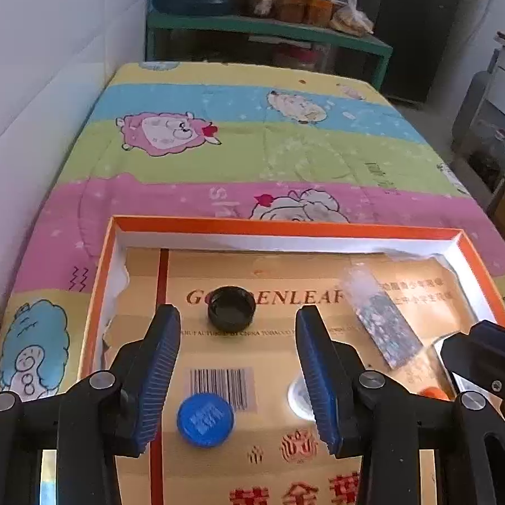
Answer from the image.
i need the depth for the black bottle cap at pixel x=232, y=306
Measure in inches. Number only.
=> 8
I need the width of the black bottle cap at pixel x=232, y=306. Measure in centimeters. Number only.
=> 3
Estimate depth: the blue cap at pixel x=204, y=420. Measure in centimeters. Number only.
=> 15
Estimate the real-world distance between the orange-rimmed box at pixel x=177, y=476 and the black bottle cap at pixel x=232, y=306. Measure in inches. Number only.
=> 4
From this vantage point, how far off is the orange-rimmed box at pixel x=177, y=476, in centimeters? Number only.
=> 14
